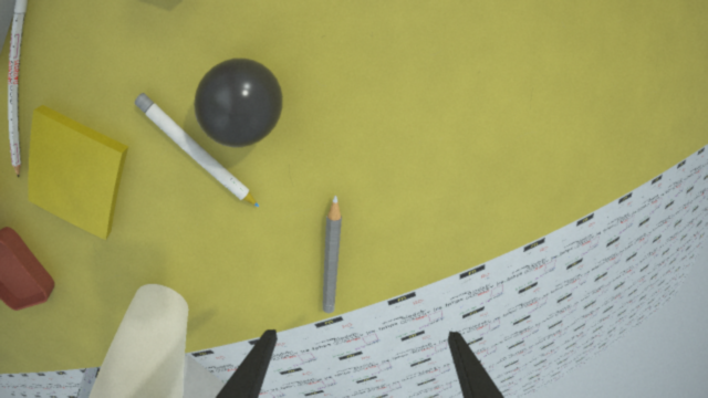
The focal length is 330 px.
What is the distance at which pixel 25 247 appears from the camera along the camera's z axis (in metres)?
0.17

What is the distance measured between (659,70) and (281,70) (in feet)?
1.08

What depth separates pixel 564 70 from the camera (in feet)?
0.60

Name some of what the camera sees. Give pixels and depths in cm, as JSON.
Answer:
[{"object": "pen", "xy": [193, 148], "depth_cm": 16.5}, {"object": "cup", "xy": [146, 348], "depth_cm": 16.7}, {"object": "tile", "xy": [74, 171], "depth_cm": 15.1}, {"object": "tray", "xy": [17, 279], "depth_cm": 18.7}, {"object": "pencil", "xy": [331, 257], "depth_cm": 22.0}, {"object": "ball", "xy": [238, 102], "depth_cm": 12.5}]

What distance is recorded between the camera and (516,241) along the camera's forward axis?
0.26 metres

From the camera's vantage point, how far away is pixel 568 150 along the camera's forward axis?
22.1 cm

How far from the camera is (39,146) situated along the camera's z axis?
5.35 inches

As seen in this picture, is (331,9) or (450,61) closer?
(331,9)

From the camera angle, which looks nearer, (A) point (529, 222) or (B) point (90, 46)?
(B) point (90, 46)

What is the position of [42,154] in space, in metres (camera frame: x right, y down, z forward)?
(-0.195, -0.028, 0.139)

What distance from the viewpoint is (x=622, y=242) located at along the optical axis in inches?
72.90

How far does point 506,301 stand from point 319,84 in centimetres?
204.8

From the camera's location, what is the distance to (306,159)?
189mm

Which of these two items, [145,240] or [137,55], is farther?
[145,240]

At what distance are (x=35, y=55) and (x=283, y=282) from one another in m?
0.24

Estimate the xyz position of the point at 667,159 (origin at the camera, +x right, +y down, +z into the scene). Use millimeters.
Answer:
(367, -46, 258)

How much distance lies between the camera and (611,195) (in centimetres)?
26.2

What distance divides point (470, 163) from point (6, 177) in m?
0.34
